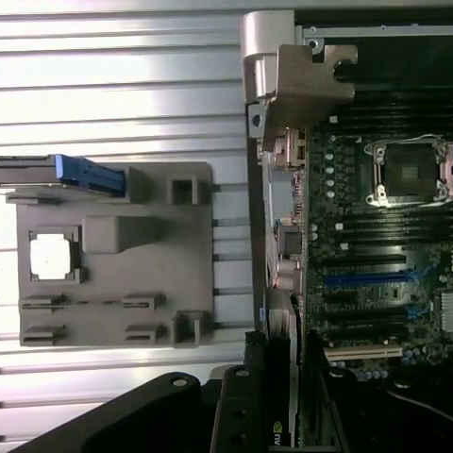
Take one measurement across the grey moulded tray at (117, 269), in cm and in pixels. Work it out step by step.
Physical size ≈ 21.9 cm
Edges: (18, 256), (211, 254)
Size in the image = √((211 − 18)² + (256 − 254)²) = 193 px
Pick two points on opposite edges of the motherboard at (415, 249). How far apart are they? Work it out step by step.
Physical size ≈ 30.4 cm
Edges: (411, 94), (419, 363)
Size in the image = √((419 − 411)² + (363 − 94)²) = 269 px
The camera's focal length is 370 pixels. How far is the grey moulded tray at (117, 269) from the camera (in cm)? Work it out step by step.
Distance from the camera = focal length × physical size ÷ size in the image = 370 × 21.9 ÷ 193 = 42.0 cm
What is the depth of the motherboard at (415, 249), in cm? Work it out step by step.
Distance from the camera = focal length × physical size ÷ size in the image = 370 × 30.4 ÷ 269 = 41.8 cm
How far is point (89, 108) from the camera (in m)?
0.420
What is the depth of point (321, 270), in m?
0.416
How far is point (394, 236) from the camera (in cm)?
41.5
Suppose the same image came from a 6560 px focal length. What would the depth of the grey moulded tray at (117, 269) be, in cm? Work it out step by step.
Distance from the camera = focal length × physical size ÷ size in the image = 6560 × 21.9 ÷ 193 = 744.4 cm
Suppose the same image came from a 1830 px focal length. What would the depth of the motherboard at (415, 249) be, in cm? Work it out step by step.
Distance from the camera = focal length × physical size ÷ size in the image = 1830 × 30.4 ÷ 269 = 206.8 cm
